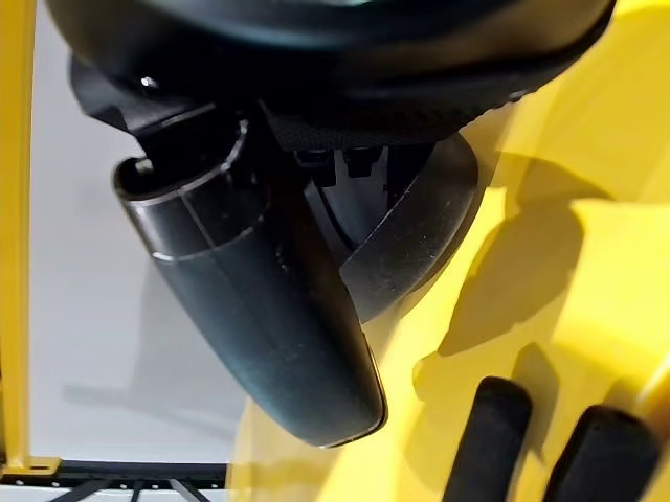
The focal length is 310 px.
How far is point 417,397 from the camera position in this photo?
0.466 feet

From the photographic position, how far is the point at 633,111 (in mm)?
86

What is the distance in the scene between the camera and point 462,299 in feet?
0.421

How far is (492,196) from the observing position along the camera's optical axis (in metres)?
0.122

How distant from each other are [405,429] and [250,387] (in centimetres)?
10.0

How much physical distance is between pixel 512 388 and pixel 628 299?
0.127ft

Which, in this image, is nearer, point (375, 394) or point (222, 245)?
point (222, 245)

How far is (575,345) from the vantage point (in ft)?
0.302

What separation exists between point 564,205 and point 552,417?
64mm

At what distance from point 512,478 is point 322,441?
0.191 feet

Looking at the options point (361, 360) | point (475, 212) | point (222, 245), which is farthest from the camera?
point (475, 212)

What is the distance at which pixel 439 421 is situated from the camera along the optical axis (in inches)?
5.08

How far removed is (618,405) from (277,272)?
0.297 ft

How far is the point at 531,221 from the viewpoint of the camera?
108mm

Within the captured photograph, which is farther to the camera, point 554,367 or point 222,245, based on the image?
point 554,367

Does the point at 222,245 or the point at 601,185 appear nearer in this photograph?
the point at 222,245

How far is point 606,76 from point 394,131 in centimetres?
8.3

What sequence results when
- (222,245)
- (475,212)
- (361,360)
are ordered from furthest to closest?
(475,212), (361,360), (222,245)

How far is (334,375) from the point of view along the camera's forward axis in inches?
2.98

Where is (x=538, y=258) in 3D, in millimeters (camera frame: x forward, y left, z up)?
(103, -67, 0)

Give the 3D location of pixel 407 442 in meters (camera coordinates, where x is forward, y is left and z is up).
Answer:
(0.142, -0.034, -0.083)

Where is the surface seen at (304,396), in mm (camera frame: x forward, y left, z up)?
(76, 7, -33)

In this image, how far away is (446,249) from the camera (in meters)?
0.134
